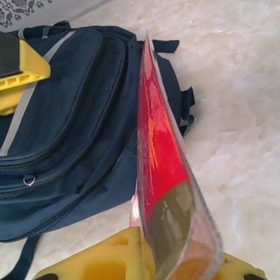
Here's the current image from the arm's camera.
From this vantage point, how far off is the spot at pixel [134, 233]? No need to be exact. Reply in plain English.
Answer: The spot at pixel [134, 233] appears at a camera distance of 3 in.
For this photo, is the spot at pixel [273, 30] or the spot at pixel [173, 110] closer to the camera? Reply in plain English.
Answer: Of the two, the spot at pixel [273, 30] and the spot at pixel [173, 110], the one nearest the camera is the spot at pixel [173, 110].
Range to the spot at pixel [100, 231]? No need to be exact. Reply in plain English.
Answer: From the viewpoint of this photo, the spot at pixel [100, 231] is 13 in away.
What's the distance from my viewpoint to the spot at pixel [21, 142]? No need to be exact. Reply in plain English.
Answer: Measured from the camera, the spot at pixel [21, 142] is 11 in away.
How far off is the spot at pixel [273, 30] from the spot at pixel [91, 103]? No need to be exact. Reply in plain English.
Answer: Between the spot at pixel [91, 103] and the spot at pixel [273, 30], the distance is 10 in.
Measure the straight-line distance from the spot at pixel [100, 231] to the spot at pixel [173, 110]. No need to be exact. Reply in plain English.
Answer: A string stretched from the spot at pixel [100, 231] to the spot at pixel [173, 110] would measure 7 in.
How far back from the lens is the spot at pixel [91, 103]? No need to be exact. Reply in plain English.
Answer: The distance from the camera to the spot at pixel [91, 103] is 12 in.
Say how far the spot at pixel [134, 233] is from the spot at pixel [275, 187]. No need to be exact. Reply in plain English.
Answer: The actual distance between the spot at pixel [134, 233] and the spot at pixel [275, 187] is close to 9 in.
